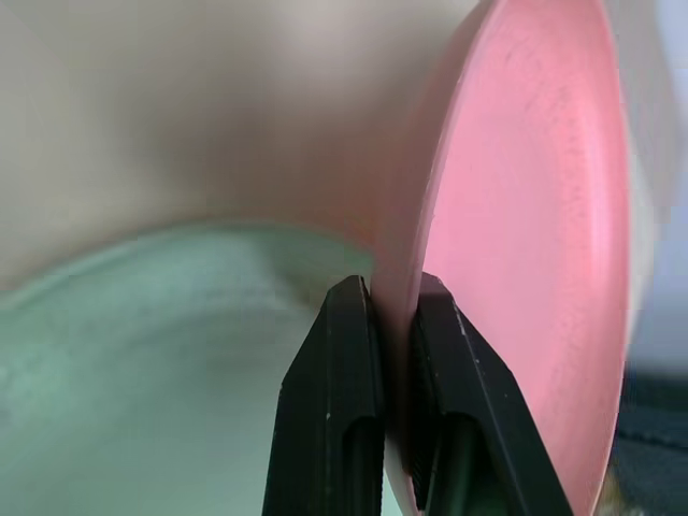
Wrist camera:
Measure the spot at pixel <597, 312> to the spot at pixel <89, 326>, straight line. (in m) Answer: ~0.223 m.
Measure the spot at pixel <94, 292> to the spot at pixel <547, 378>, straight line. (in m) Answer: ~0.184 m.
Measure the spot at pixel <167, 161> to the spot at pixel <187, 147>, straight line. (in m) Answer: ~0.008 m.
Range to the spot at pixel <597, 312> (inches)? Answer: ~8.5 in.
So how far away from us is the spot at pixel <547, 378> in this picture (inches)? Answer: ~7.5 in.
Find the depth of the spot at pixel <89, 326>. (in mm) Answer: ~111 mm.
